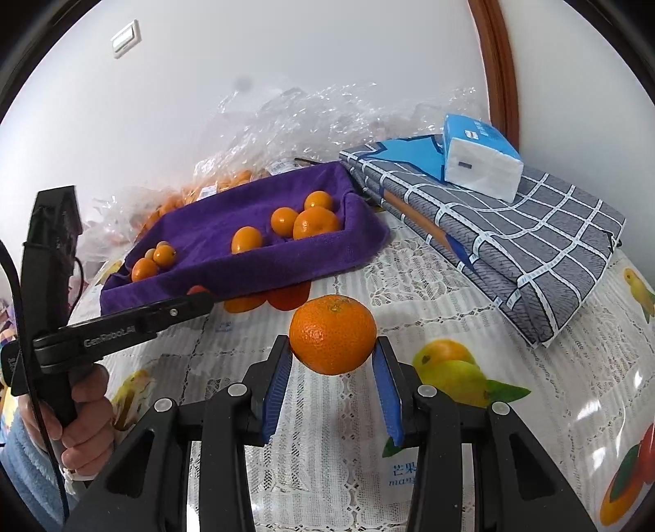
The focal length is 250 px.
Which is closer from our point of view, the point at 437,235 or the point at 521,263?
the point at 521,263

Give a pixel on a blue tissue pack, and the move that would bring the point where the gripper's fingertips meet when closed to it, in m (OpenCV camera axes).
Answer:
[479, 163], offset (0.153, -0.157, 0.083)

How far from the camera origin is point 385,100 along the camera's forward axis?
408mm

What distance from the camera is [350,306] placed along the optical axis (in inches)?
4.42

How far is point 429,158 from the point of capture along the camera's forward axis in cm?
29.3

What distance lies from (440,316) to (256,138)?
0.462 meters

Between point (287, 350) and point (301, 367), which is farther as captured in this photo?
point (301, 367)

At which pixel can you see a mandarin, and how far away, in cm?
[332,333], 10.3 cm

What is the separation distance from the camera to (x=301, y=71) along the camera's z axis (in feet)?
1.221

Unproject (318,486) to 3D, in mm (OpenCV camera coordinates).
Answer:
(-7, 103, 94)

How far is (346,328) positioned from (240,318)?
0.126m

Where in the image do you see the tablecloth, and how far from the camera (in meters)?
[409,286], 0.185 meters

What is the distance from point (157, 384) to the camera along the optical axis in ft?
0.519

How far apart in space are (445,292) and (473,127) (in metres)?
0.222

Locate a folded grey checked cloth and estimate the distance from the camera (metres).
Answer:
[511, 229], 0.178 metres

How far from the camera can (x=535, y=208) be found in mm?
200

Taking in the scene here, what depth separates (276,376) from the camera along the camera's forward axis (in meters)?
0.088

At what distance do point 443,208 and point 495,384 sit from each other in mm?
132

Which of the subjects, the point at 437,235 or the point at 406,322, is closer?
the point at 406,322

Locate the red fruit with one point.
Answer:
(197, 290)

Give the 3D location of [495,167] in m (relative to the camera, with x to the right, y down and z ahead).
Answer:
(0.173, -0.117, 0.206)

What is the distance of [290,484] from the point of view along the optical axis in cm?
9.6
